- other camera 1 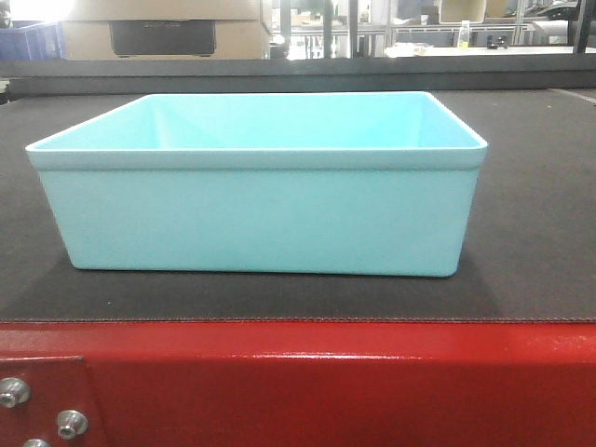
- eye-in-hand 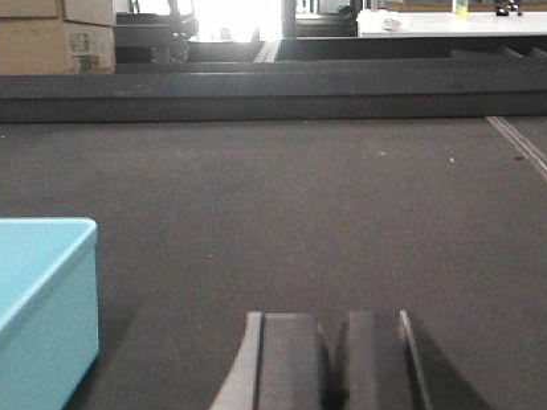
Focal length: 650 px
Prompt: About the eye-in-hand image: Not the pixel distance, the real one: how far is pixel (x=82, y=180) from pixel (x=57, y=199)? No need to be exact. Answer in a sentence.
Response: In the real scene, pixel (x=82, y=180) and pixel (x=57, y=199) are separated by 6 centimeters, point to point.

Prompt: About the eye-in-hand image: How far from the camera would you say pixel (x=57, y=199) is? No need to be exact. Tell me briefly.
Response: Pixel (x=57, y=199) lies at roughly 77 centimeters from the camera.

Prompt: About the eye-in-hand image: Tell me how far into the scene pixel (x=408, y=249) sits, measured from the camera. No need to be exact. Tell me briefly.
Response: The camera's distance to pixel (x=408, y=249) comes out to 61 centimeters.

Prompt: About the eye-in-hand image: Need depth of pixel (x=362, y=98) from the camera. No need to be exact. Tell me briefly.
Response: The photo places pixel (x=362, y=98) at a depth of 101 centimeters.

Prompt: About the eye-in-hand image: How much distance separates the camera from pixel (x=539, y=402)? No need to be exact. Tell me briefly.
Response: The range from the camera to pixel (x=539, y=402) is 41 centimeters.

